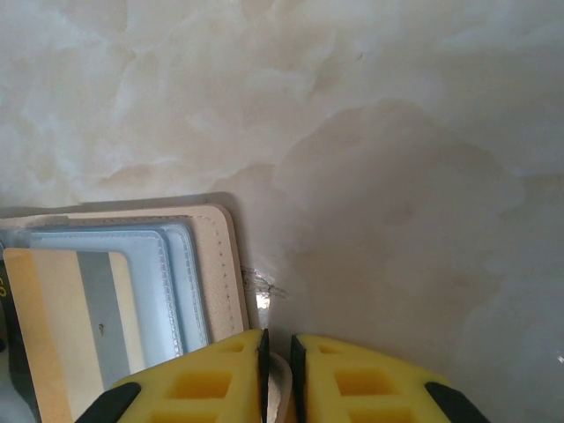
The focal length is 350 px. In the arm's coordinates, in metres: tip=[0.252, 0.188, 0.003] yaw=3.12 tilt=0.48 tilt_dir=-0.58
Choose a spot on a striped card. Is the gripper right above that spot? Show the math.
Striped card: at (79, 327)
Spot straight below the gripper: (284, 346)
Gap right in the picture ≈ -0.070 m
Gap up in the picture ≈ -0.006 m (measured in the arm's xy plane; from this camera angle, the point appears above the landing spot)
Picture right, in the arm's axes = (cos(yaw), sin(yaw)) = (cos(3.12), sin(3.12)) = (-1.000, 0.022)
Picture up, in the arm's axes = (-sin(yaw), cos(yaw)) = (-0.022, -1.000)
Move = gap right × picture right + gap up × picture up = -0.070 × (-1.000, 0.022) + (-0.006) × (-0.022, -1.000) = (0.070, 0.004) m
New position = tip + move = (0.252, 0.188) + (0.070, 0.004) = (0.322, 0.192) m
Length of the move = √(0.070² + 0.004²) = 0.070 m
Lined up (within 0.02 m)? 0.070 ≥ 0.02, so no
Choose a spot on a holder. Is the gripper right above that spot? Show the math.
Holder: at (216, 263)
Spot straight below the gripper: (284, 346)
Gap right in the picture ≈ -0.017 m
Gap up in the picture ≈ 0.023 m
Picture right, in the arm's axes = (cos(yaw), sin(yaw)) = (cos(3.12), sin(3.12)) = (-1.000, 0.022)
Picture up, in the arm's axes = (-sin(yaw), cos(yaw)) = (-0.022, -1.000)
Move = gap right × picture right + gap up × picture up = -0.017 × (-1.000, 0.022) + 0.023 × (-0.022, -1.000) = (0.016, -0.023) m
New position = tip + move = (0.252, 0.188) + (0.016, -0.023) = (0.268, 0.165) m
Length of the move = √(0.016² + (-0.023)²) = 0.028 m
Lined up (within 0.02 m)? 0.028 ≥ 0.02, so no
